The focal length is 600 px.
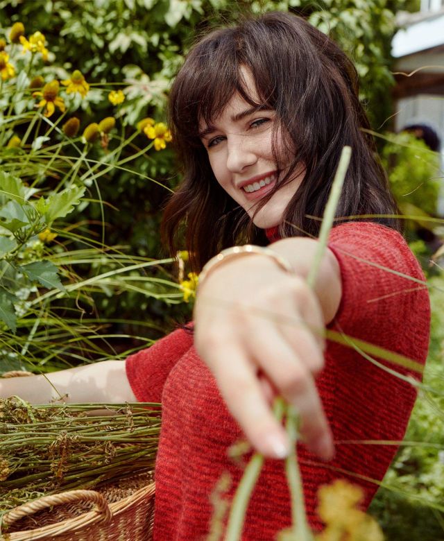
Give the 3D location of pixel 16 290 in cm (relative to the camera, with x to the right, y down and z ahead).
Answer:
(-44, 4, 129)

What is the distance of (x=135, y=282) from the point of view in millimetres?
2211

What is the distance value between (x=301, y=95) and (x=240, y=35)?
0.18 m

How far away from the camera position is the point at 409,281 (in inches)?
25.5

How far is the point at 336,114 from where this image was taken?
1.10 meters

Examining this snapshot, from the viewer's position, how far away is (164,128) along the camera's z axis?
5.10ft

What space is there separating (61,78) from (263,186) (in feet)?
4.86

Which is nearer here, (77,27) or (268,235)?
(268,235)

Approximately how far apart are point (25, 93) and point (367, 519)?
158 cm

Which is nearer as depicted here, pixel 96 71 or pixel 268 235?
pixel 268 235

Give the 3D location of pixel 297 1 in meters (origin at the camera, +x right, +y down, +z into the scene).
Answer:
(0.30, -1.08, 2.40)

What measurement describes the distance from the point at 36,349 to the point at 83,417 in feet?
2.27

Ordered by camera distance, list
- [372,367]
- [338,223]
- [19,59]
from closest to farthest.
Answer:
[372,367] < [338,223] < [19,59]

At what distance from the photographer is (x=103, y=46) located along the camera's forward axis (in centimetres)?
239

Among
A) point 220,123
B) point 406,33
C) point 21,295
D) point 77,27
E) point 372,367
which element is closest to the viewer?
point 372,367

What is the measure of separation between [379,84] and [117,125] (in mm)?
1447

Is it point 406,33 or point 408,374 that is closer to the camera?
point 408,374

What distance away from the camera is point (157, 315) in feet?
8.28

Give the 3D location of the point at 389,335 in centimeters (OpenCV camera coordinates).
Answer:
(18, 7, 65)

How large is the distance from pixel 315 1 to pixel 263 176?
1.54 m

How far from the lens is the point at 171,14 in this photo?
7.47ft

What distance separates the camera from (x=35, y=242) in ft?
4.73

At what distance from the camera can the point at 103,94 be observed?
2.31 m
